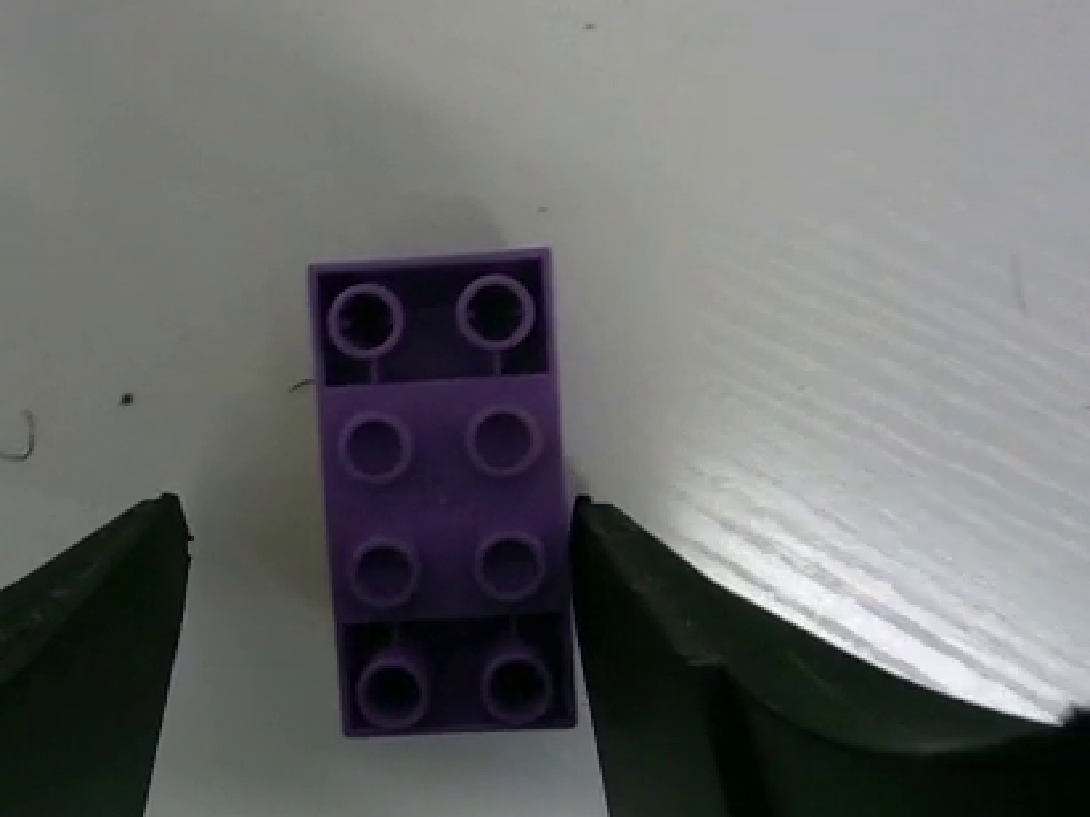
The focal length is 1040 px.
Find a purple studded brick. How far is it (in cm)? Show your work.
Position in the image: (436, 500)
Edges: (430, 262), (463, 730)
Size in the image = √((463 − 430)² + (730 − 262)²) = 469 px
Physical size ≈ 6.2 cm
Distance from the camera = focal length × physical size ÷ size in the image = 1040 × 6.2 ÷ 469 = 13.7 cm
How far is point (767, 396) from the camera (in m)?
0.149
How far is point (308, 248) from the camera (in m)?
0.150
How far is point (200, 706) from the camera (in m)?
0.156
